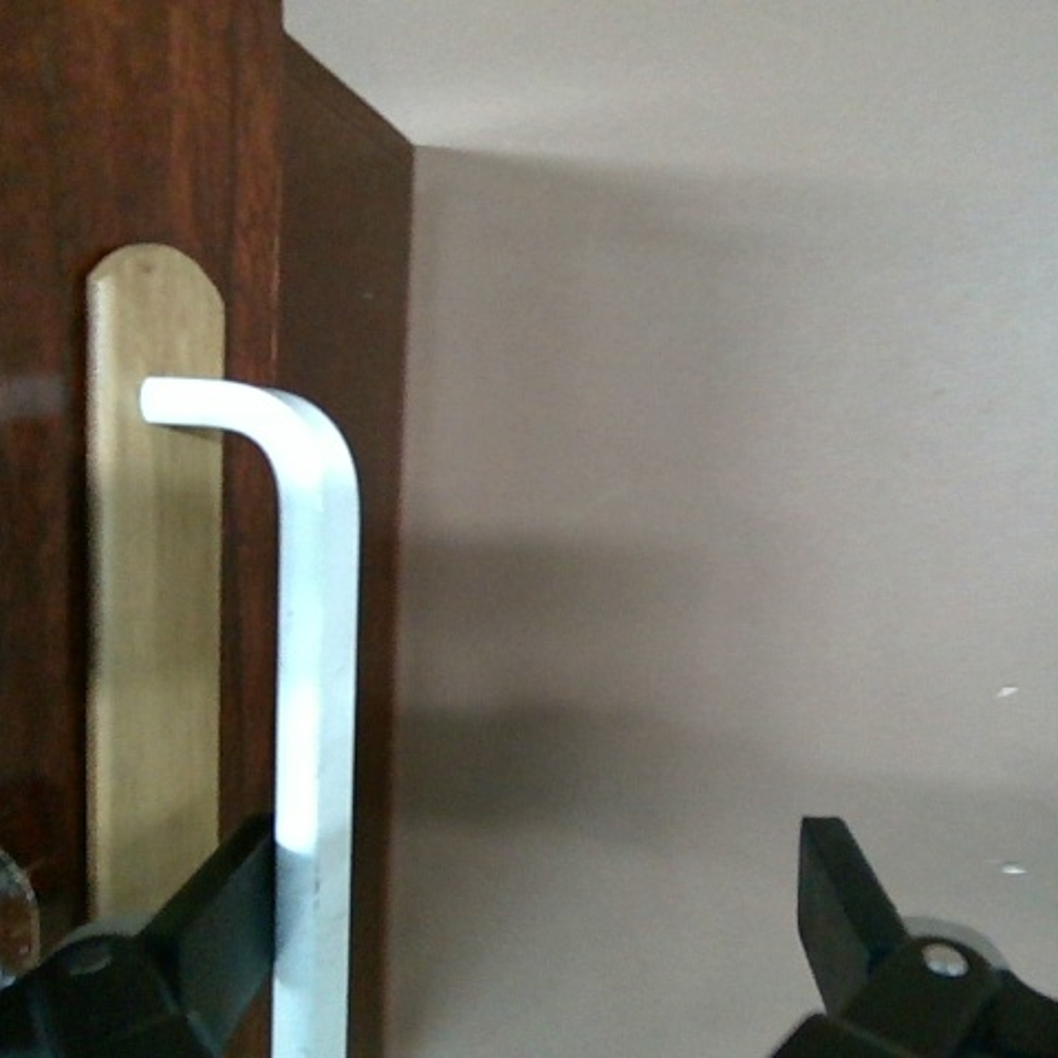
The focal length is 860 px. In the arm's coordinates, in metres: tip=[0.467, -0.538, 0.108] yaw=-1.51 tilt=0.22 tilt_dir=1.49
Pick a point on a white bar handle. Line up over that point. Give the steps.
White bar handle: pixel (303, 446)
Going straight down, the gripper lands at: (649, 706)
Offset right in the image ≈ -0.030 m
Offset up in the image ≈ 0.080 m
Image right, in the arm's axes = (cos(yaw), sin(yaw)) = (cos(-1.51), sin(-1.51)) = (0.061, -0.998)
Image up, in the arm's axes = (-sin(yaw), cos(yaw)) = (0.998, 0.061)
Move = offset right × image right + offset up × image up = -0.030 × (0.061, -0.998) + 0.080 × (0.998, 0.061) = (0.078, 0.035) m
Goal = tip + move = (0.467, -0.538) + (0.078, 0.035) = (0.545, -0.503) m
Length of the move = √(0.078² + 0.035²) = 0.085 m
Lined up to begin with (within 0.02 m)? 0.085 ≥ 0.02, so no
